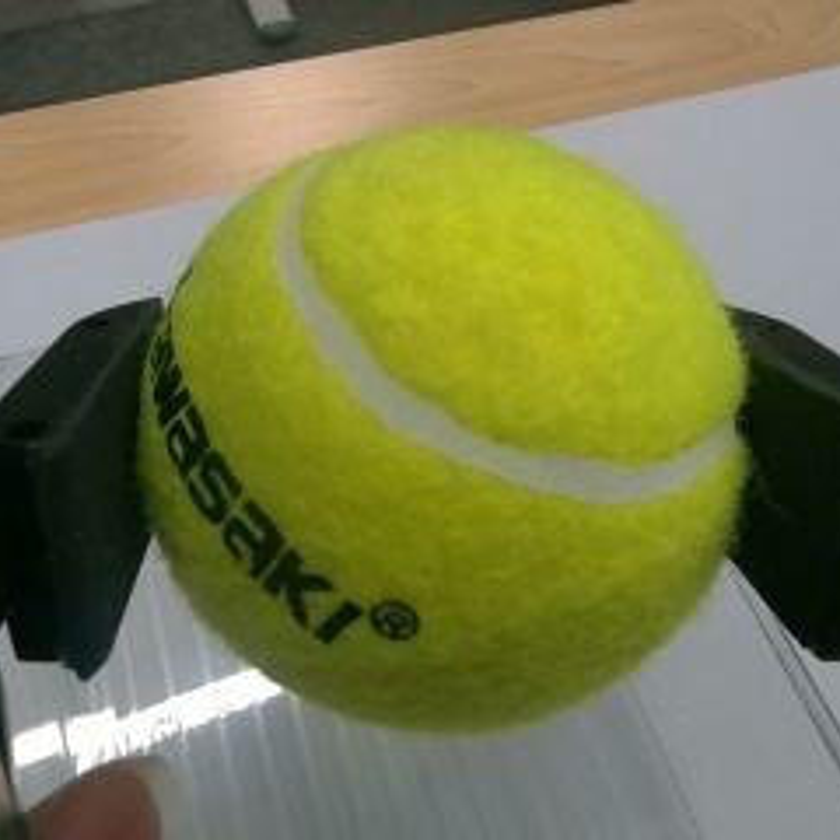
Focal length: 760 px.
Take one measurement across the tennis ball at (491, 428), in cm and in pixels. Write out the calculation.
Actual size ≈ 6.7 cm
Edge pixels: (141, 428), (733, 428)
Size in the image = 733 - 141 = 592 px
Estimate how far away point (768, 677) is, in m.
0.215
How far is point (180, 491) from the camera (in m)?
0.084
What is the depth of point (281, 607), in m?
0.079
